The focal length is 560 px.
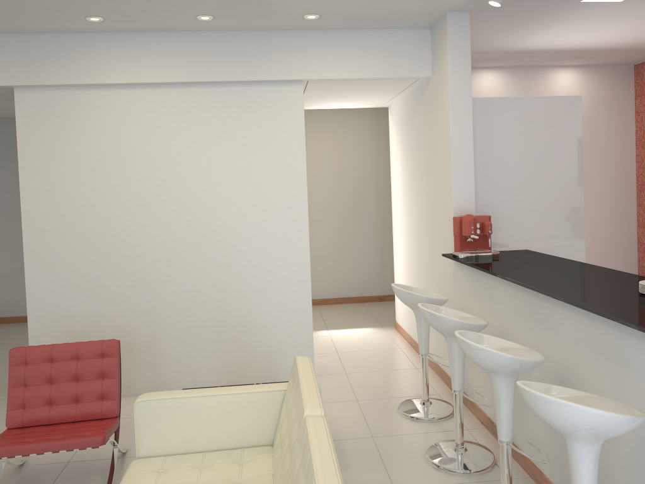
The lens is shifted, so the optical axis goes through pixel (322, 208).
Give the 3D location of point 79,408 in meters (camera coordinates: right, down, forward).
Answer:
(-1.60, 1.31, 3.66)

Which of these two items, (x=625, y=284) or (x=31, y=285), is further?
(x=31, y=285)

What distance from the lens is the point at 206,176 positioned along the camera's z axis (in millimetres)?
4972

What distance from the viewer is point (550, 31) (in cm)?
531

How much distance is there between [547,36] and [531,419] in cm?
376

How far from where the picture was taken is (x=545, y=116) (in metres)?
4.85

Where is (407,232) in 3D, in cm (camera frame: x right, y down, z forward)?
(95, 26, 618)

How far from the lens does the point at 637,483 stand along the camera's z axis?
7.81 ft

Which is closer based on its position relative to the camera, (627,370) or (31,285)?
(627,370)

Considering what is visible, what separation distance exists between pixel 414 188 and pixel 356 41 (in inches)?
65.5

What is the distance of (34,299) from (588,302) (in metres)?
4.40

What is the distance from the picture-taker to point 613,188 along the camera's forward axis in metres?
7.02

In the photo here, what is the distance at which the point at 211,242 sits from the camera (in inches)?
197

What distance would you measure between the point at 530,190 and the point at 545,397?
314cm

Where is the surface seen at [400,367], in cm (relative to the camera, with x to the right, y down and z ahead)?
(77, 156, 550)

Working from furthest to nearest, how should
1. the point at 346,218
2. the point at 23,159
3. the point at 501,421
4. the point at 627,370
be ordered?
the point at 346,218
the point at 23,159
the point at 501,421
the point at 627,370

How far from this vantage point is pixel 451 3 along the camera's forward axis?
4.36 meters

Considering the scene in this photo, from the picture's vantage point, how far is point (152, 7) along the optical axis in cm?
419

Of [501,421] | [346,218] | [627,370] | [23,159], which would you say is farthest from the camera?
[346,218]

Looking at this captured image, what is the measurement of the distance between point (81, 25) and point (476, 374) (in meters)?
4.19

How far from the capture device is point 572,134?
488 centimetres

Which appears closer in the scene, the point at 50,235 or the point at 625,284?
the point at 625,284

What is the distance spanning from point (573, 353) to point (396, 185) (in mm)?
3949
